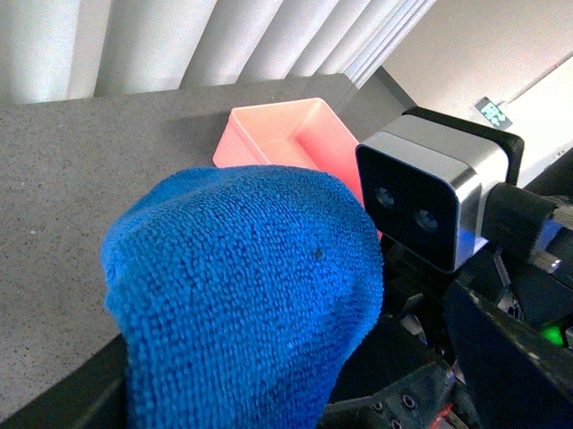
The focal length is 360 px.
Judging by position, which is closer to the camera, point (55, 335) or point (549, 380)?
point (549, 380)

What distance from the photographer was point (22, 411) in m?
0.056

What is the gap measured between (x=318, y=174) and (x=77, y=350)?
33.7cm

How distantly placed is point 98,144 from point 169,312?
1.597 ft

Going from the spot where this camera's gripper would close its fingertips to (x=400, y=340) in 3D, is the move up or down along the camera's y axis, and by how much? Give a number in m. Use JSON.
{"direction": "down", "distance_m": 0.024}

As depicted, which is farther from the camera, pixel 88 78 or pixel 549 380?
pixel 88 78

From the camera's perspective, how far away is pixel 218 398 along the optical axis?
0.071 metres

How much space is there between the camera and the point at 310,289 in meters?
0.088

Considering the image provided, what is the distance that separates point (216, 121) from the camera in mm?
645

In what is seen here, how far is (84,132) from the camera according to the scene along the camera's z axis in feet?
1.575

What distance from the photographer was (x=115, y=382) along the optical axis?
0.062 m

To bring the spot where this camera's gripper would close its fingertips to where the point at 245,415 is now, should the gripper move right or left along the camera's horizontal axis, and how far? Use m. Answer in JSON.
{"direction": "left", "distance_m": 0.017}

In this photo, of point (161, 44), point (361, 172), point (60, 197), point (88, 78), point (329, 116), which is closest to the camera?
point (361, 172)

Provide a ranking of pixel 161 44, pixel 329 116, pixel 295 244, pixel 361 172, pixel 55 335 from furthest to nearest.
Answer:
pixel 329 116, pixel 161 44, pixel 55 335, pixel 361 172, pixel 295 244

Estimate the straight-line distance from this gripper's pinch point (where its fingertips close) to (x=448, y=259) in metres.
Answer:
0.052

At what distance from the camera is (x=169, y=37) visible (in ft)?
1.735

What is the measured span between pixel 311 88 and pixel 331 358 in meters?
0.933

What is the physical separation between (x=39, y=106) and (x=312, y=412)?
0.537 metres

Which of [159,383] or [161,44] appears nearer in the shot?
[159,383]

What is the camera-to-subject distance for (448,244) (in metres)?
0.118

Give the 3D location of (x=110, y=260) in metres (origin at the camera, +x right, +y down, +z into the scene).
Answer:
(-0.039, 0.009, 0.080)

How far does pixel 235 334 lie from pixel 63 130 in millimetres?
501

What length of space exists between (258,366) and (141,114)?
0.564 meters

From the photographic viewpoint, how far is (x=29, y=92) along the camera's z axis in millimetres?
457

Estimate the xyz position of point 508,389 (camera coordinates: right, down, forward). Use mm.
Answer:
(48, 37, 77)

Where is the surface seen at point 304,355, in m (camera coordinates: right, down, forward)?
(0.004, 0.032, 0.084)

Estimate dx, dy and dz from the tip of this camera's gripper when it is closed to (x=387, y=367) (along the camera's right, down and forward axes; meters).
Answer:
(0.027, 0.032, 0.027)
